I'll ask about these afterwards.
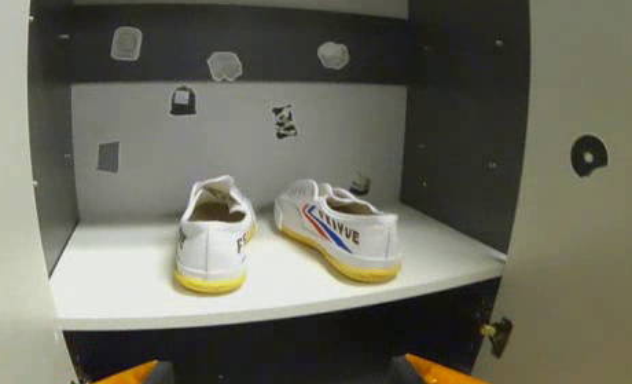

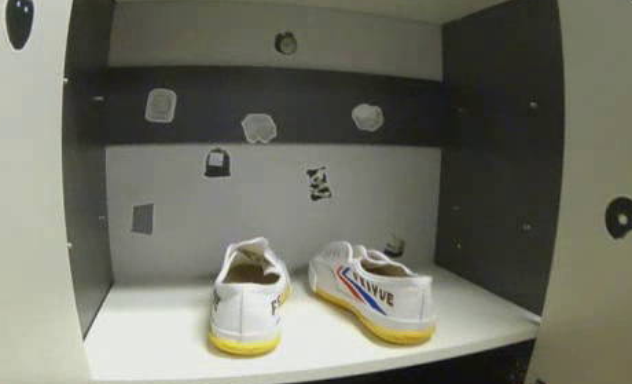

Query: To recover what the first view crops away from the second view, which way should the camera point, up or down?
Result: Up
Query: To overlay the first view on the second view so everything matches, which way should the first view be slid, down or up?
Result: Down
